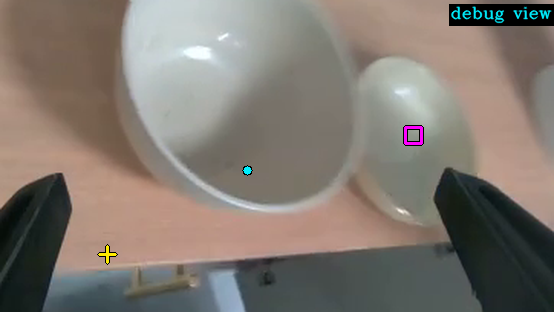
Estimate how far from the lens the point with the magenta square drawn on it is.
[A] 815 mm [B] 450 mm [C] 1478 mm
B
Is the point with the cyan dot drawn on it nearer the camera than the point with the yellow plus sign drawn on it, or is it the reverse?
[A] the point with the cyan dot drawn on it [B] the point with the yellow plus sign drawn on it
B
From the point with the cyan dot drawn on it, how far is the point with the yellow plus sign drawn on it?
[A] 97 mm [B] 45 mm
A
